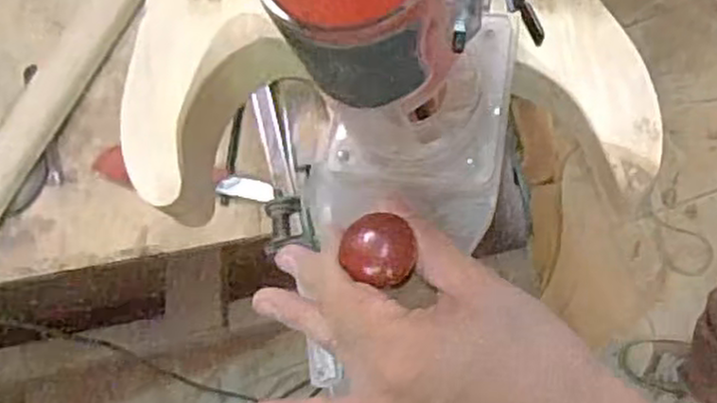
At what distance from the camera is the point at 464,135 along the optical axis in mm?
339

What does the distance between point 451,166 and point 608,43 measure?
105 mm

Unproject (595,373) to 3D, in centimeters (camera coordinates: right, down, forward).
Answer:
(9.0, 6.5, 25.9)

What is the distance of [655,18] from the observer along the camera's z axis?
1.41 metres

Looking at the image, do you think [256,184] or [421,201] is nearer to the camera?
[421,201]

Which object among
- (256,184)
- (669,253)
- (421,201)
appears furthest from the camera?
(669,253)

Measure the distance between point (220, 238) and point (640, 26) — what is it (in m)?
1.06

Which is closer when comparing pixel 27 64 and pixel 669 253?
pixel 27 64

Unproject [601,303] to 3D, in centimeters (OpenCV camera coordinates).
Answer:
(45.1, 18.8, 127.0)

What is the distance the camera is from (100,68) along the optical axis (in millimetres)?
812

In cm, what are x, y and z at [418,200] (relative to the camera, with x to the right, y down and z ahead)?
(3.0, 0.0, 33.5)

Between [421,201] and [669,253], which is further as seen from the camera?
[669,253]

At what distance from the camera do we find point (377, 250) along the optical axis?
1.028 ft

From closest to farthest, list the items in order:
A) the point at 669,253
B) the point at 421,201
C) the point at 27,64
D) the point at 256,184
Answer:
the point at 421,201 → the point at 256,184 → the point at 27,64 → the point at 669,253

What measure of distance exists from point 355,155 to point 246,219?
0.38m

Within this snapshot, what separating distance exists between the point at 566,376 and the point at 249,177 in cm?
50.4

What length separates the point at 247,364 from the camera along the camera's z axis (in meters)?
1.36

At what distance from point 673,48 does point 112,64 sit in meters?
1.07

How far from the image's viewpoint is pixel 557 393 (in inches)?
10.38

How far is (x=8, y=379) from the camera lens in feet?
4.33

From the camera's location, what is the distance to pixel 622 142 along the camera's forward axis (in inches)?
13.10

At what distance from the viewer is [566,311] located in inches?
50.65

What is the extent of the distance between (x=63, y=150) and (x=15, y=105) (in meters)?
0.07
